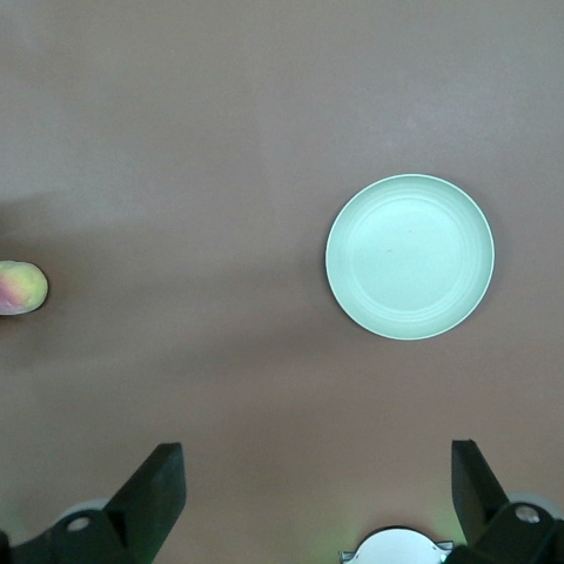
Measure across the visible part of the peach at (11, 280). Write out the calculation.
Physical size ≈ 7.4 cm
Endpoints: (11, 261), (11, 315)
Size in pixels = 315 - 261 = 54 px
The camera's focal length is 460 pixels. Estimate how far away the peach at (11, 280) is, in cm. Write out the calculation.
Depth = focal length × physical size / size in pixels = 460 × 7.4 / 54 = 63.0 cm
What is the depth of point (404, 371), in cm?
66.7
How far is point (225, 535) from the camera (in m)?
0.74
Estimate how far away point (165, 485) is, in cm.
13.3
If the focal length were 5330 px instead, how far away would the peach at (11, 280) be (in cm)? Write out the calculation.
Depth = focal length × physical size / size in pixels = 5330 × 7.4 / 54 = 730.4 cm
